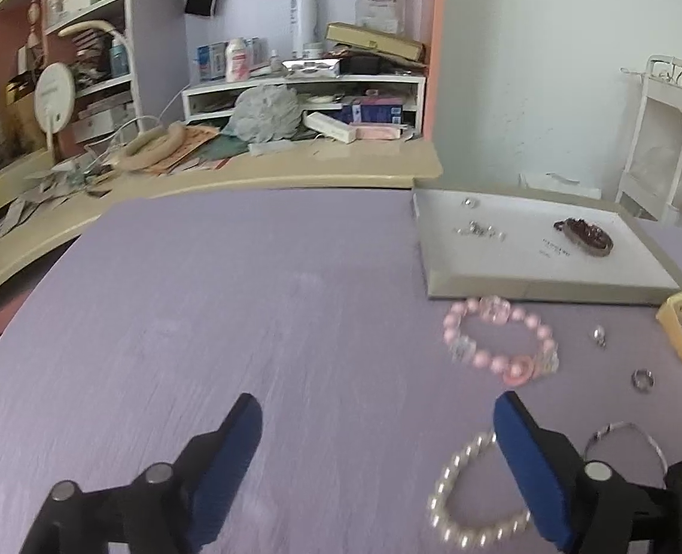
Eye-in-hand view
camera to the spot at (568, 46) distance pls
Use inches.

It's 25.9 inches away.

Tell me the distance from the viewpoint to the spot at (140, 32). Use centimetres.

Around 56.5 centimetres.

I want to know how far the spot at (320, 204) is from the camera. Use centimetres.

Depth: 41.7 centimetres.

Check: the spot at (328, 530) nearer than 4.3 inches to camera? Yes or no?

No.

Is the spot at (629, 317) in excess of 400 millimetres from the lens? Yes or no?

No.

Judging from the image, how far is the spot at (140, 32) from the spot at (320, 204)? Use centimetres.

62.1 centimetres or so.

